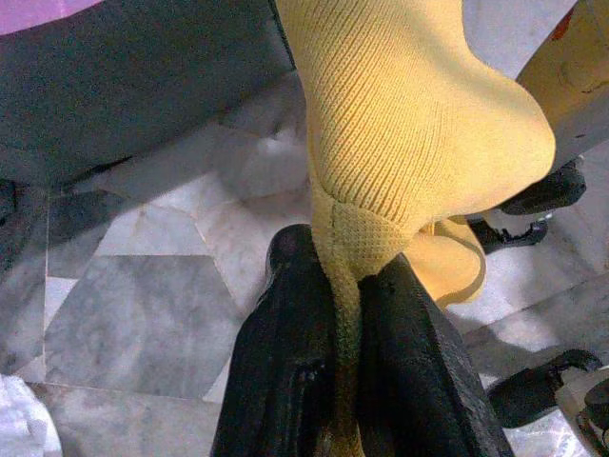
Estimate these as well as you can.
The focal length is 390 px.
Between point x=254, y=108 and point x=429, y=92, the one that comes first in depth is point x=429, y=92.
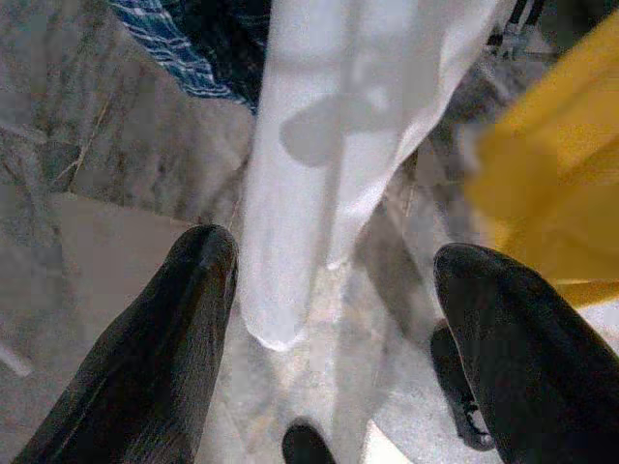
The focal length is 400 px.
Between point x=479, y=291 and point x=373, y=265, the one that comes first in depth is point x=479, y=291.
